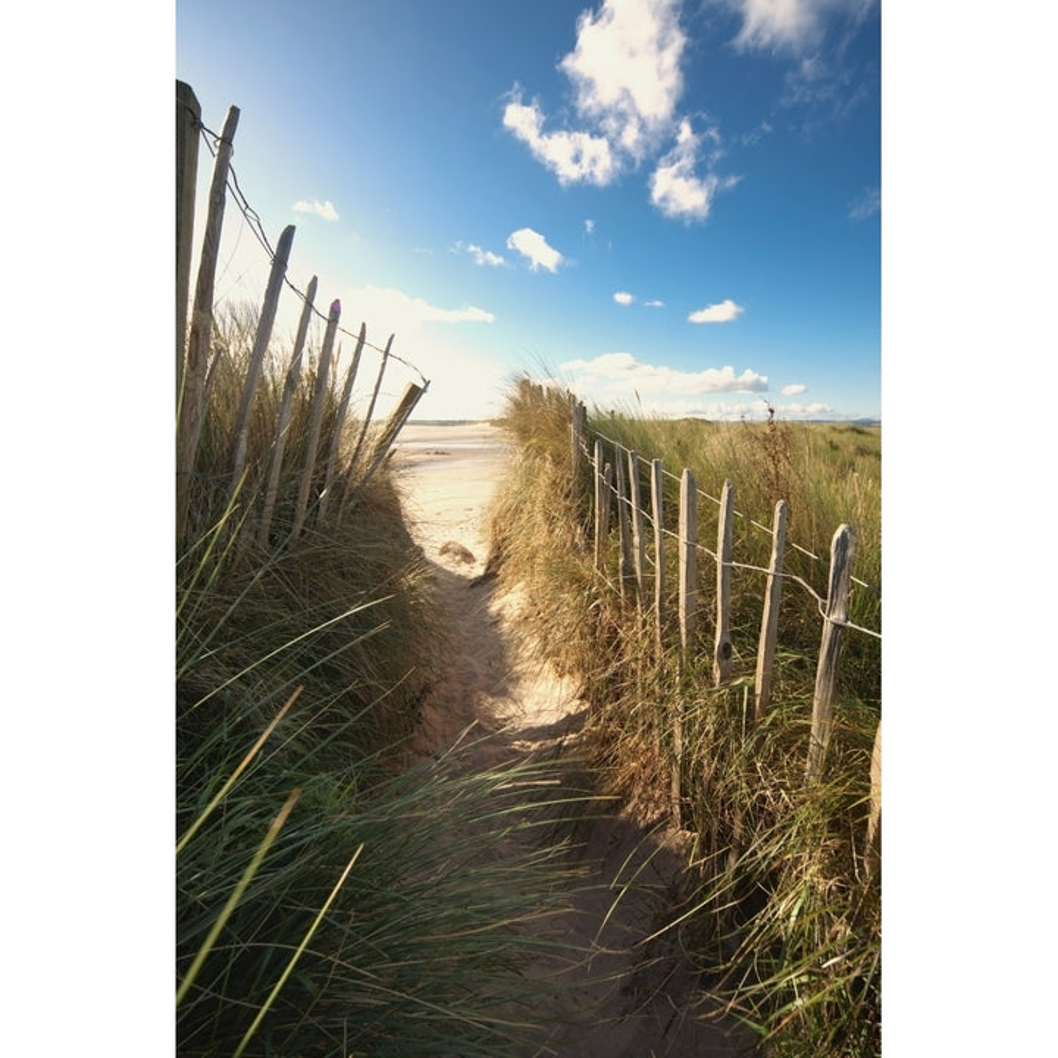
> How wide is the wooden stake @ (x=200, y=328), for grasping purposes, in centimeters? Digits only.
5
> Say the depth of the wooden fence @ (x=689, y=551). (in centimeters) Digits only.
185
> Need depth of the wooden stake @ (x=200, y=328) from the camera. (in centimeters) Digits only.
152
